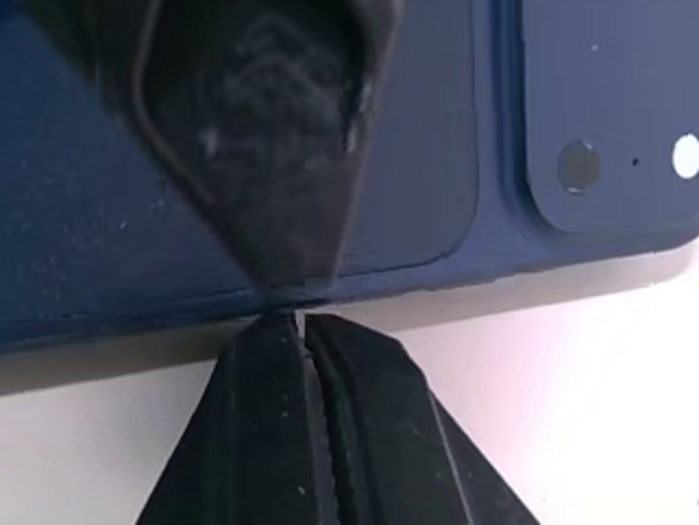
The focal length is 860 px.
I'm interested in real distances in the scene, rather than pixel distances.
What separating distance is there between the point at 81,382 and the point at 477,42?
0.069 meters

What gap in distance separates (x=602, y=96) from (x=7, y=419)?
91 millimetres

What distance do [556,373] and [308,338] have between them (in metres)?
0.067

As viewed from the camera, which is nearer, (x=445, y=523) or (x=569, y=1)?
(x=445, y=523)

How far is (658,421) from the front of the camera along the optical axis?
0.148 m

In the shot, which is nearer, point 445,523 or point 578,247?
point 445,523

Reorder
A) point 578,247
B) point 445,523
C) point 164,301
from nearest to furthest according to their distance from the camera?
point 445,523, point 164,301, point 578,247

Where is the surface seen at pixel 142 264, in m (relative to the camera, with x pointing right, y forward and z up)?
(-0.022, 0.091, 0.000)

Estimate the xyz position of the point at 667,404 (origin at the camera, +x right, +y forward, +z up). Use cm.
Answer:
(5.2, 15.0, -2.4)

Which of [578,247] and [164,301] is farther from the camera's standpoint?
[578,247]

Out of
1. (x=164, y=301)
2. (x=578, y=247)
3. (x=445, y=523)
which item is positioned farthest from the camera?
(x=578, y=247)

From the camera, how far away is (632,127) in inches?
5.16

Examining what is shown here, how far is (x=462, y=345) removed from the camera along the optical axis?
13.1 centimetres

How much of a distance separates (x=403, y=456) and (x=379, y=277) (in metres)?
0.045

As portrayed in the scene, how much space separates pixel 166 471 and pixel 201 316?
0.092 ft

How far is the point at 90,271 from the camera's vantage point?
0.088 metres

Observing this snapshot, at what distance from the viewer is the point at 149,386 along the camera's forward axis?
0.102m

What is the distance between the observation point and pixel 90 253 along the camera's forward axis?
88mm

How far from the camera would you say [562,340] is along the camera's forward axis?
0.141 meters

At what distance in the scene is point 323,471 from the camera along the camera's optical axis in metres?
0.067

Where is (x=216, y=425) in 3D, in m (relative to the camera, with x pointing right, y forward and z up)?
(-0.011, 0.070, -0.014)

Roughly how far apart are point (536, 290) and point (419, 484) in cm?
8.0

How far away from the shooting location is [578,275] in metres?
0.145
